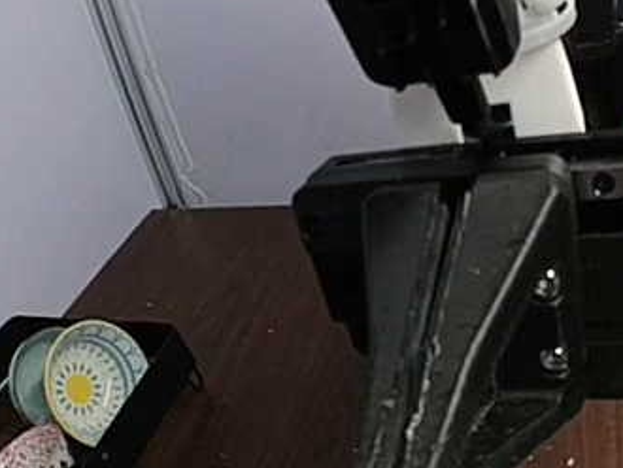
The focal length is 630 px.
point column 616, row 455 depth: 44 centimetres
point column 488, row 93 depth: 15 centimetres
point column 150, row 100 depth: 94 centimetres
